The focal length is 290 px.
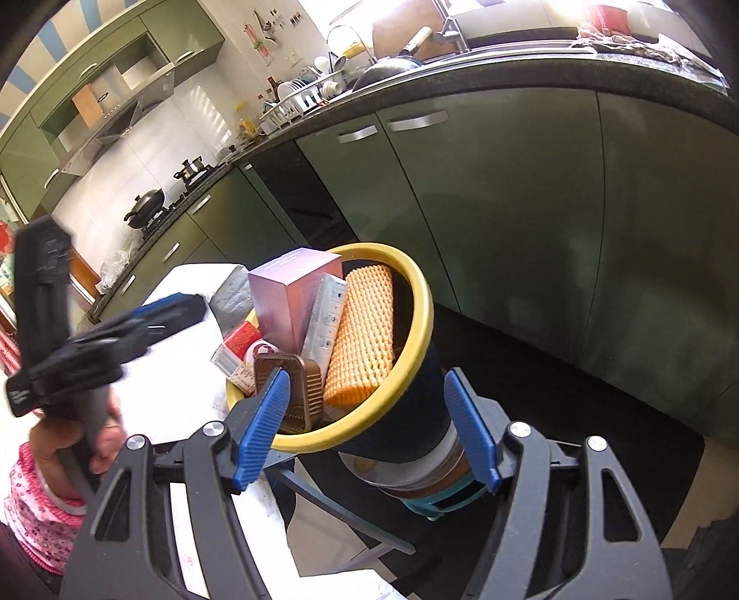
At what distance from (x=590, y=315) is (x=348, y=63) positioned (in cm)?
132.5

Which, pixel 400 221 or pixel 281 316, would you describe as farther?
pixel 400 221

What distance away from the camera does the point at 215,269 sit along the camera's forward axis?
21.39 inches

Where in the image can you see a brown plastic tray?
(296, 383)

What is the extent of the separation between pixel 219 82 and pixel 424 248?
212.2 cm

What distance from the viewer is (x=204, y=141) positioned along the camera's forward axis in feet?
5.260

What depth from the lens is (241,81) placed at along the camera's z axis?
1.420 m

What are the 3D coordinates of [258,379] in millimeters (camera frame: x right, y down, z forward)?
(-98, 70, 240)

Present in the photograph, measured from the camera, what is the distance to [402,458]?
343 mm

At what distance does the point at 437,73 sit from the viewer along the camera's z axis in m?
0.301

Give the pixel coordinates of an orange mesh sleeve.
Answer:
[367,332]

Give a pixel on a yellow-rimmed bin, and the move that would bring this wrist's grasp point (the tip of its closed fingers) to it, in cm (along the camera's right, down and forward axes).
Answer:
(422, 295), offset (4.4, -4.3, 9.8)

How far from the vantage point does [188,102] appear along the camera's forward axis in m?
1.394

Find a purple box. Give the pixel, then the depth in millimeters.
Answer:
[291, 291], 230 millimeters

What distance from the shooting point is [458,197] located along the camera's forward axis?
1.664ft

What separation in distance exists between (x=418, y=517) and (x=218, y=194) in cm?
176.9

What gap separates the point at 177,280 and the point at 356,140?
1.523 feet

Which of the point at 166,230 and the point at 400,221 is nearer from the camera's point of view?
the point at 400,221

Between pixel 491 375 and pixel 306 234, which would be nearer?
pixel 491 375

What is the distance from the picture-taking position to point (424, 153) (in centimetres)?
47.5

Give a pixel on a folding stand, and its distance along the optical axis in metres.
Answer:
(350, 517), 0.490 metres

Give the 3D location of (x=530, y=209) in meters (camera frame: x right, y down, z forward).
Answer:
(0.271, -0.154, 0.395)
